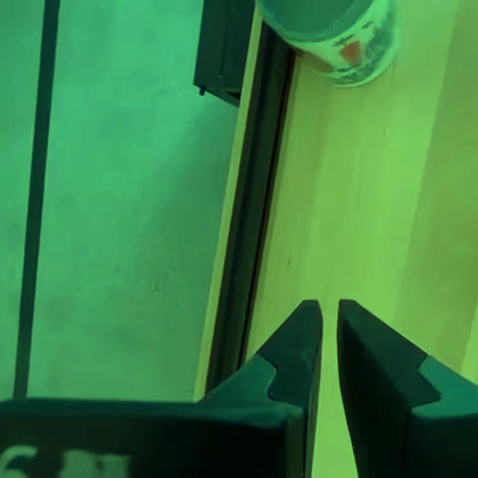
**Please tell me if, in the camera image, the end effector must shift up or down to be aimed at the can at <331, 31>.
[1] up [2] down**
[1] up

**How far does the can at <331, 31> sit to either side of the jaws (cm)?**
1.1 cm right.

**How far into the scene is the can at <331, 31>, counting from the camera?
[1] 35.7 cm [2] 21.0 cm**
[2] 21.0 cm

